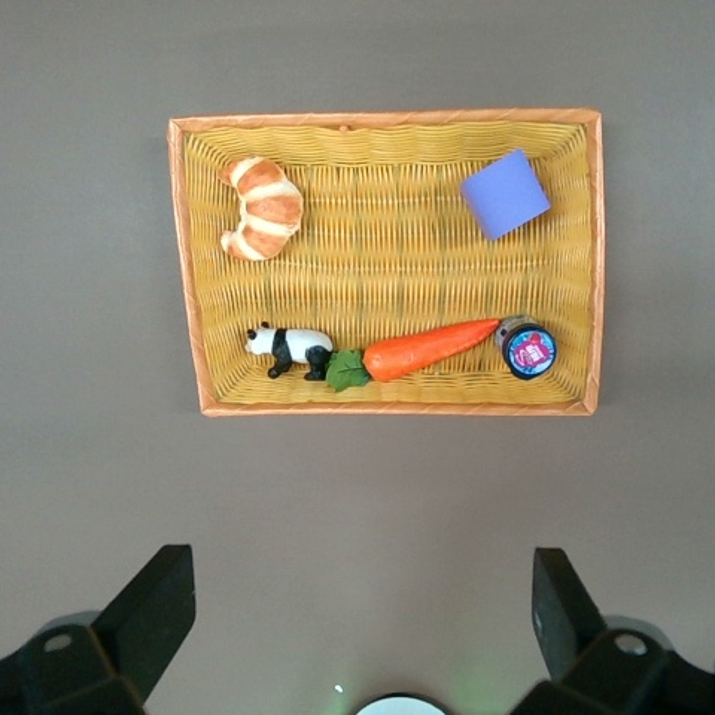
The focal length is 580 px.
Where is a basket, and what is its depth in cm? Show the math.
Location: (389, 256)
Endpoints: (182, 270), (603, 259)
Apparent size = sqrt((603 - 182)**2 + (270 - 259)**2) = 421 px
Actual size ~ 39.7 cm
Distance = focal length * actual size / apparent size = 580 * 39.7 / 421 = 54.7 cm
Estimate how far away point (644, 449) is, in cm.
63.6
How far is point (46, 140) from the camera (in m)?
0.593
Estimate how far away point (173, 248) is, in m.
0.610
